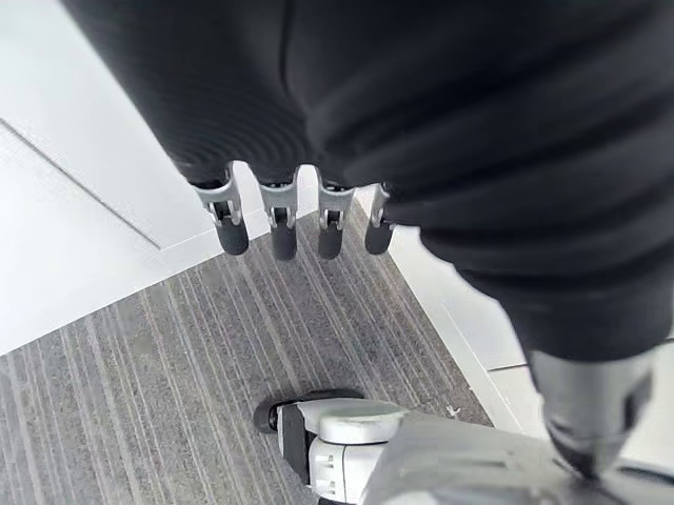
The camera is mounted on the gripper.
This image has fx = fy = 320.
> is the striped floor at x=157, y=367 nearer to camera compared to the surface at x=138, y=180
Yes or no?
No
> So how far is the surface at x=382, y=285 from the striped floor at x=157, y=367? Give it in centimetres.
approx 41.6 centimetres
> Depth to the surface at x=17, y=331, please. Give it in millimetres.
Looks like 567 millimetres.
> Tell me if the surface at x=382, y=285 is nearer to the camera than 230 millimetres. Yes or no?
No
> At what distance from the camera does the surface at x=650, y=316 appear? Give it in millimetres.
That's 70 millimetres.
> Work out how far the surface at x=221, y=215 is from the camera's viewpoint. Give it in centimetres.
That's 15.0 centimetres.
